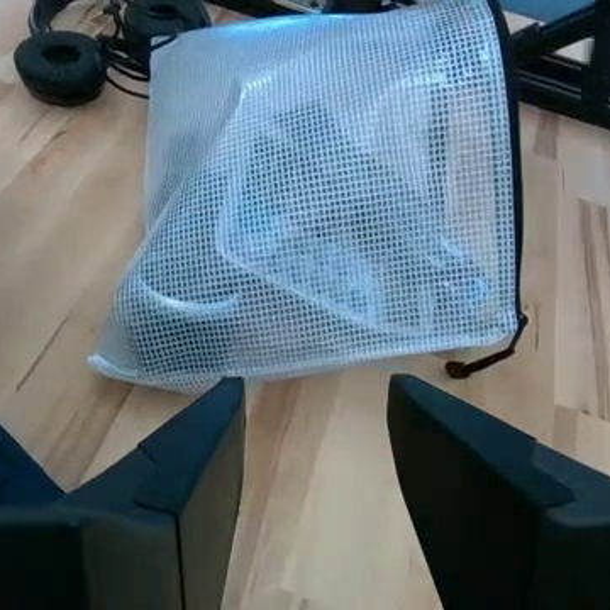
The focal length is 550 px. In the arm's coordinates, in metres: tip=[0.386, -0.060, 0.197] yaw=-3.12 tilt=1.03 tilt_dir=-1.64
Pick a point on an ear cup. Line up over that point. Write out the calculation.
Ear cup: pixel (56, 58)
Spot straight below the gripper: (236, 600)
Offset right in the picture ~ -0.169 m
Offset up in the picture ~ 0.383 m
Picture right, in the arm's axes = (cos(yaw), sin(yaw)) = (cos(-3.12), sin(-3.12)) = (-1.000, -0.022)
Picture up, in the arm's axes = (-sin(yaw), cos(yaw)) = (0.022, -1.000)
Move = offset right * picture right + offset up * picture up = -0.169 * (-1.000, -0.022) + 0.383 * (0.022, -1.000) = (0.177, -0.379) m
Goal = tip + move = (0.386, -0.060) + (0.177, -0.379) = (0.563, -0.439) m
Distance to move = sqrt(0.177**2 + (-0.379)**2) = 0.418 m
Lined up to begin with (within 0.02 m)? 0.418 >= 0.02, so no
